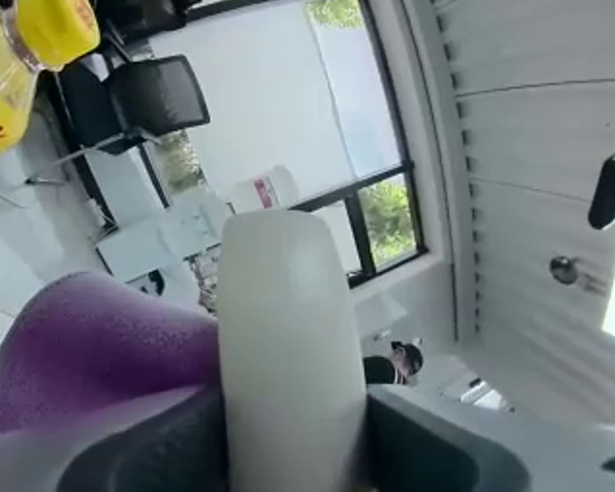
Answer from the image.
Estimate the camera's range to the surface at 517,224. 2.1 meters
Guess how far the surface at 22,228 is from the lens. 1.0 meters
Is the surface at 211,193 nearer the camera than the surface at 70,82 is? (Y/N) N
